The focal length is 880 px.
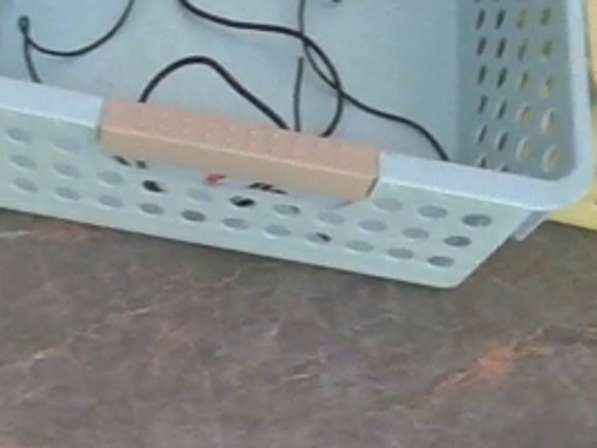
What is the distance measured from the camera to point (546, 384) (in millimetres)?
330

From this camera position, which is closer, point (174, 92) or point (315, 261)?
point (315, 261)

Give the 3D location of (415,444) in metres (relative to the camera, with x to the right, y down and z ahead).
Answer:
(0.040, 0.077, 0.306)

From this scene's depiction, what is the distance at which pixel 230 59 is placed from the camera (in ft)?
1.211

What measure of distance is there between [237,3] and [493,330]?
0.174 meters

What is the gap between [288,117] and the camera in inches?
14.20

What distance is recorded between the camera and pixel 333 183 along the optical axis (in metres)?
0.256

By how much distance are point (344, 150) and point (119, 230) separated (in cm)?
10.6

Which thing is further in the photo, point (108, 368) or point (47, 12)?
point (47, 12)

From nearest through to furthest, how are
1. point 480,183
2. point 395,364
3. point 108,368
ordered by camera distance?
point 480,183
point 108,368
point 395,364

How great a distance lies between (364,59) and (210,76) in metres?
0.068

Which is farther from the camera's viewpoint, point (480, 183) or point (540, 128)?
point (540, 128)

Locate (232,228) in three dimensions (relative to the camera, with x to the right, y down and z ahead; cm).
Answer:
(-2.3, 0.2, 30.8)

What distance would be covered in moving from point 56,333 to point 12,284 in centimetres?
2.5

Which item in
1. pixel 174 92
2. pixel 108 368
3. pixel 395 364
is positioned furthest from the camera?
pixel 174 92

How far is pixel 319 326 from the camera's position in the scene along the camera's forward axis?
32.0 centimetres

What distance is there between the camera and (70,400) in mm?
284

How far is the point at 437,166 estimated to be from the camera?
26.0 centimetres

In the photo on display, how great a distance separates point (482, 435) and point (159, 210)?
13.8 centimetres

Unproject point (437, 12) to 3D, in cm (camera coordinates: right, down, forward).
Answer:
(6.0, -9.2, 40.8)

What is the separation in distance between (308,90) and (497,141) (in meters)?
0.081

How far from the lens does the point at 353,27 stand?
0.393 metres

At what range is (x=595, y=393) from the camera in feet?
1.091
